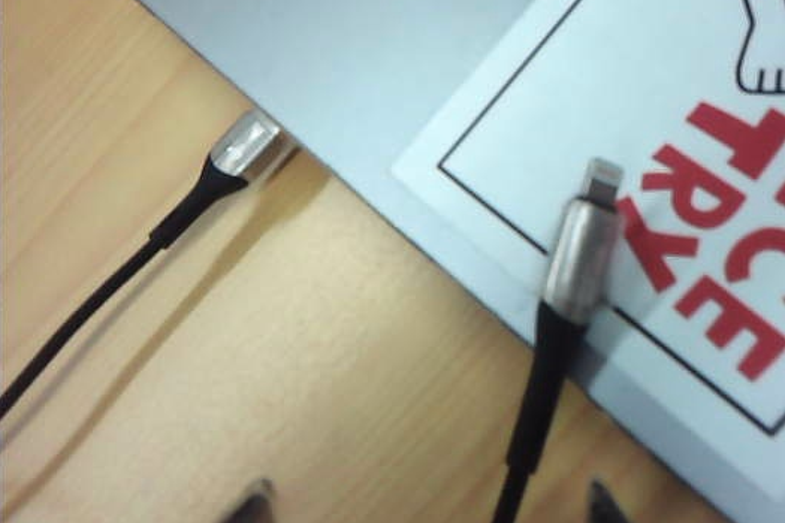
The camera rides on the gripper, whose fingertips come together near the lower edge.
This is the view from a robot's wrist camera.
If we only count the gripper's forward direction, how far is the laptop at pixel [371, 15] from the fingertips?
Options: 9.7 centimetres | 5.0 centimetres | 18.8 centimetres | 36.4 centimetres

9.7 centimetres

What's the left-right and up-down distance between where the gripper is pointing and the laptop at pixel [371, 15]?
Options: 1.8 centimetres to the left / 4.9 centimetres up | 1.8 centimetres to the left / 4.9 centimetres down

1.8 centimetres to the left / 4.9 centimetres up

